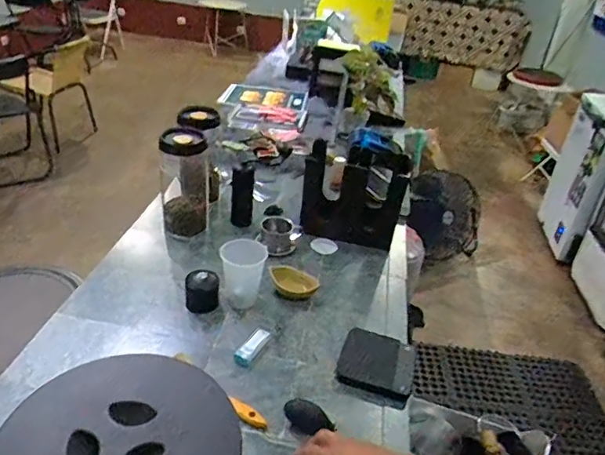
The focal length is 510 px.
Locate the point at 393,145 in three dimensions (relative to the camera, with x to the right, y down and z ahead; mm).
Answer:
(285, -255, 1577)

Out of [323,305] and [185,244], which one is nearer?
[323,305]

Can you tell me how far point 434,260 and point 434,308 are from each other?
32.8 cm

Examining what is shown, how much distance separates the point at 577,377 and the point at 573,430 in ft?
1.263

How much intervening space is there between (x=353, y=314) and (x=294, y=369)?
19.5 centimetres

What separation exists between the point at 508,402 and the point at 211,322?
172.5 centimetres

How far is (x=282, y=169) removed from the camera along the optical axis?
1431 millimetres

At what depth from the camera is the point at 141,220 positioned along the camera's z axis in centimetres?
117.8

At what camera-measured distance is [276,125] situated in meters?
1.834

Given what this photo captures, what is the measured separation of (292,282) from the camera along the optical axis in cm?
103.0

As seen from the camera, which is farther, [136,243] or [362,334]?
[136,243]

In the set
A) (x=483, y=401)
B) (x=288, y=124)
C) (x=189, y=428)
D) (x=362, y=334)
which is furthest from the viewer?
(x=483, y=401)

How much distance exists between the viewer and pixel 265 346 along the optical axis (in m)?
0.899

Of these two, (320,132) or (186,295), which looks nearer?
(186,295)

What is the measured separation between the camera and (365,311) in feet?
3.401

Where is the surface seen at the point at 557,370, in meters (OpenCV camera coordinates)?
(1.219, 0.684, 2.418)

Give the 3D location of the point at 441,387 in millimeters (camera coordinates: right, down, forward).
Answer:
(600, 687, 2180)

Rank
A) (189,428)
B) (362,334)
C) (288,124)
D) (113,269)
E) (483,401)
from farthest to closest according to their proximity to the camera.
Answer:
(483,401)
(288,124)
(113,269)
(362,334)
(189,428)

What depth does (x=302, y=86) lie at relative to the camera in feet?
6.989

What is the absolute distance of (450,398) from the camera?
2145 mm

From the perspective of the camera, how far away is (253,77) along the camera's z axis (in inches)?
91.90

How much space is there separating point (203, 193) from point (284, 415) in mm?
586

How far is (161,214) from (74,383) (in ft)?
2.436
